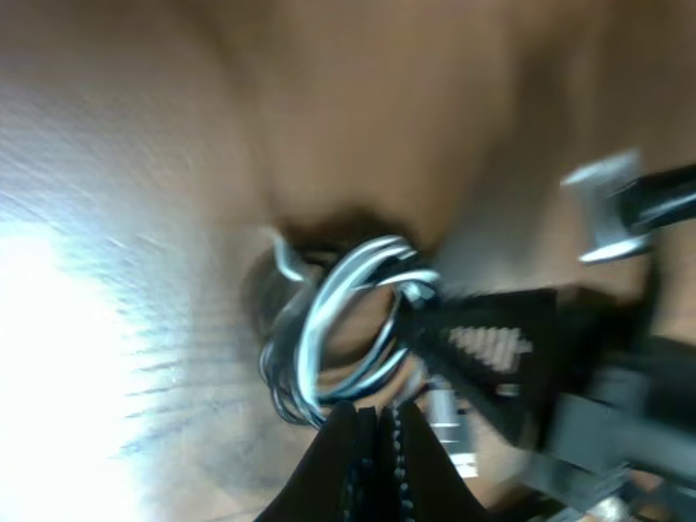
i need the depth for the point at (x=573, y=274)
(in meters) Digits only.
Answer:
0.328
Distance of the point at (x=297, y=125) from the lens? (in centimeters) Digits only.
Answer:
18.0
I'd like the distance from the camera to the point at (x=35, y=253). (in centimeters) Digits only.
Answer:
15.4
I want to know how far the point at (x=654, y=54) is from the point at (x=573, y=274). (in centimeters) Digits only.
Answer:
14.9
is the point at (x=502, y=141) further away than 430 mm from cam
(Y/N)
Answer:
N.
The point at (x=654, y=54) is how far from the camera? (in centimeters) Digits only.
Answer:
27.6
